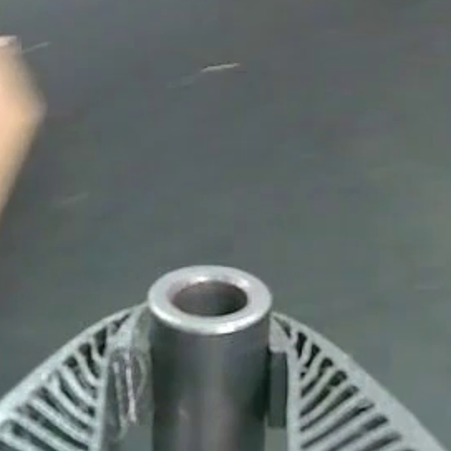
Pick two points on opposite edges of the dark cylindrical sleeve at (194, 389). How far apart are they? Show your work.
Physical size ≈ 1.9 cm
Edges: (151, 389), (269, 389)
Apparent size = 269 − 151 = 118 px
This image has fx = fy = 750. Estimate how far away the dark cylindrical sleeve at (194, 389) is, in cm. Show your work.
Depth = focal length × physical size / apparent size = 750 × 1.9 / 118 = 12.1 cm
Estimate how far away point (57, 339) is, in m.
0.270
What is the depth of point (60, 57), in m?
0.394
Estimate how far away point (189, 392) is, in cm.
11.8
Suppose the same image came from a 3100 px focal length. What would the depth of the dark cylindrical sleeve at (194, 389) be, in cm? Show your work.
Depth = focal length × physical size / apparent size = 3100 × 1.9 / 118 = 49.9 cm
